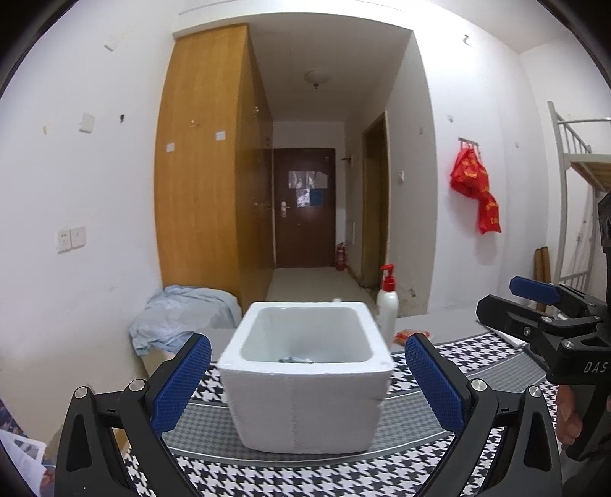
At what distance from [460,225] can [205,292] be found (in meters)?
1.742

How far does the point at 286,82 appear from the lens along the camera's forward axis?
2110 mm

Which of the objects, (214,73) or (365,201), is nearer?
(214,73)

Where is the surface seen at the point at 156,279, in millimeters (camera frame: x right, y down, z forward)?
(-1015, 92, 1352)

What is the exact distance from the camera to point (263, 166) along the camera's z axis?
2.550 meters

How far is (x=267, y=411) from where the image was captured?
0.218 m

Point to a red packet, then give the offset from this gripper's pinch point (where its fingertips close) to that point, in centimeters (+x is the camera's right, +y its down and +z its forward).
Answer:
(401, 336), offset (22.6, 13.5, 38.0)

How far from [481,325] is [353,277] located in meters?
2.950

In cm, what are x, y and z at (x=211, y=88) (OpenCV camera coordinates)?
(-62.8, -116.2, 112.8)

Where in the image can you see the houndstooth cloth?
(344, 474)

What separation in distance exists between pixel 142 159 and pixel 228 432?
150.3 cm

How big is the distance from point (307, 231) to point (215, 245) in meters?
2.658

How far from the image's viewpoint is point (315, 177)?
3.740m

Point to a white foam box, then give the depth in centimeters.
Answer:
(306, 382), 20.6 centimeters

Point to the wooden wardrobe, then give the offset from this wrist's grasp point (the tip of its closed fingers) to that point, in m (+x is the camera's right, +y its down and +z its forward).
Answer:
(206, 172), offset (-0.621, -0.612, 1.149)

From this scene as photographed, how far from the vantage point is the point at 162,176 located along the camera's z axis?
1256 millimetres

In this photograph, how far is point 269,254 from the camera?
130.34 inches

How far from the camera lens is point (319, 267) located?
4039mm

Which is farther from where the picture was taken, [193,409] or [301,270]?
[301,270]

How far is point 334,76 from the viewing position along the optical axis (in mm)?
1952

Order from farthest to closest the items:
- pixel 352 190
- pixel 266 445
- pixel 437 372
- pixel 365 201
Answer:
pixel 352 190, pixel 365 201, pixel 266 445, pixel 437 372
